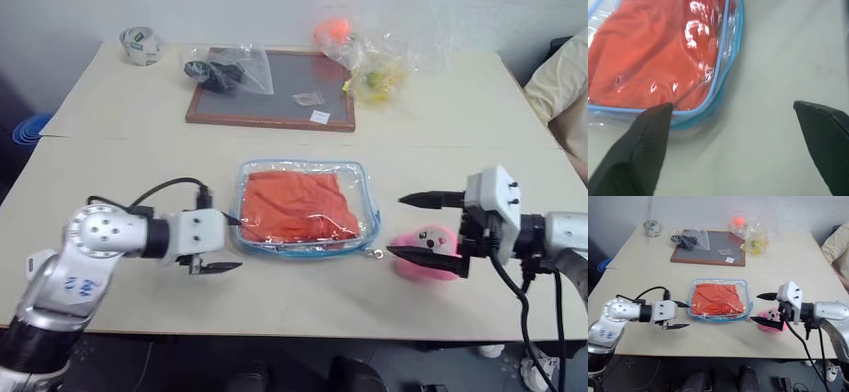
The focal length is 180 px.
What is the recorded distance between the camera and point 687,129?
0.184m

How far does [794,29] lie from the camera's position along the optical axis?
0.705 ft

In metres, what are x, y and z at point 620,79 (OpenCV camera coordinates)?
(-0.111, -0.021, 0.195)

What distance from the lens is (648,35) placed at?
0.698 ft

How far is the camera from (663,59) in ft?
0.645

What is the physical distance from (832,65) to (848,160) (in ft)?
0.520

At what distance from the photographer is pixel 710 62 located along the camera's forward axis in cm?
18.8

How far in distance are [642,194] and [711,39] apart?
172 millimetres

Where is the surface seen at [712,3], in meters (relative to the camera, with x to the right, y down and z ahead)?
(-0.008, -0.119, 0.218)

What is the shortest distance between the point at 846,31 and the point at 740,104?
15.2 centimetres

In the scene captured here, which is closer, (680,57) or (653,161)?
(653,161)

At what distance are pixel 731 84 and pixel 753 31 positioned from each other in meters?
0.079

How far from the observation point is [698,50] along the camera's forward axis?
0.195 metres

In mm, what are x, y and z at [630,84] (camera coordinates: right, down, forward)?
(-97, -15, 191)

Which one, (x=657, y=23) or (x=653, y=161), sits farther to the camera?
(x=657, y=23)

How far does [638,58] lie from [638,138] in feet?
0.547

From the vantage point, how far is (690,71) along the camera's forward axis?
18.5 centimetres

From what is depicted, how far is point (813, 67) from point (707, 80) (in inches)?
4.55

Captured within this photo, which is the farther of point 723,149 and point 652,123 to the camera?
point 723,149

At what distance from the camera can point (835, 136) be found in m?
0.068

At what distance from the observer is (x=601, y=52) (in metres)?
0.216
